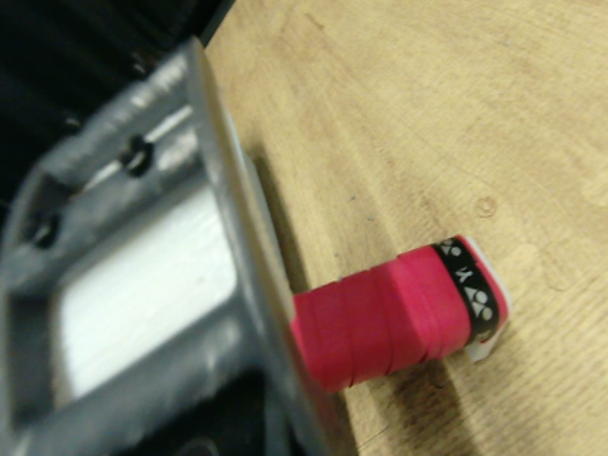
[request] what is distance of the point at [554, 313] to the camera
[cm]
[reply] approximately 16 cm
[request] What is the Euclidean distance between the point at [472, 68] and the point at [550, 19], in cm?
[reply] approximately 4 cm
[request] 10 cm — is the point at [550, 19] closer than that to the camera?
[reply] no
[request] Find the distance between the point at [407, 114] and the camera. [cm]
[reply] approximately 23 cm
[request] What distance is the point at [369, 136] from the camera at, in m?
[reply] approximately 0.25 m
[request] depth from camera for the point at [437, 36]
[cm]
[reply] approximately 24 cm
